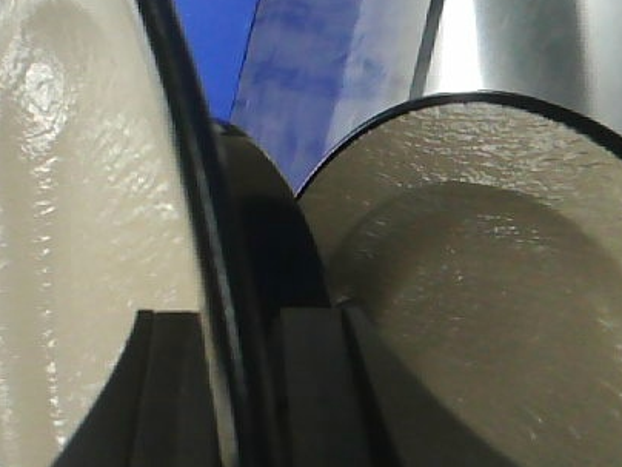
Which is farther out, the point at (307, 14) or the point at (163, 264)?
the point at (307, 14)

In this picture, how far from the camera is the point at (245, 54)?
about 31.3 inches

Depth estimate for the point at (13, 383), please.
about 8.9 inches

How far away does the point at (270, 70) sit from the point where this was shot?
about 29.8 inches

